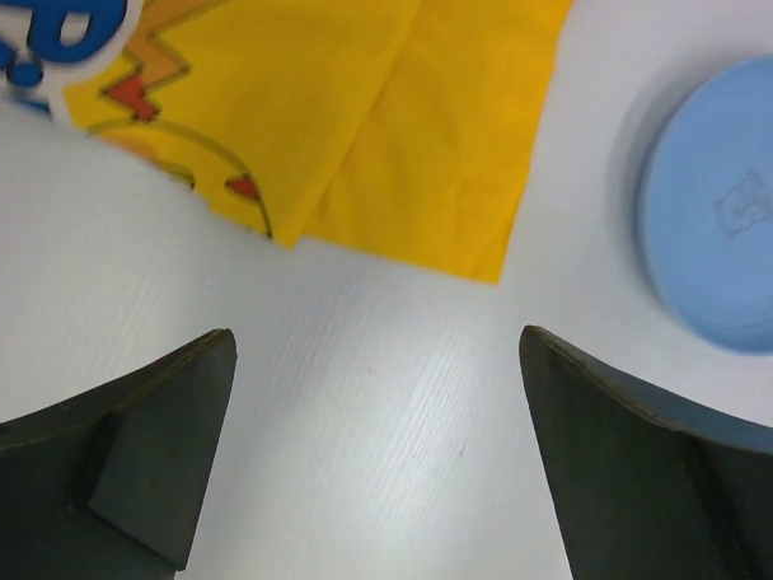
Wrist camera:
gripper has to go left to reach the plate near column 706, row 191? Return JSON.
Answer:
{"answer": false}
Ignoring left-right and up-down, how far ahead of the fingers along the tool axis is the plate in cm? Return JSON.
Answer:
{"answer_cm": 18.5}
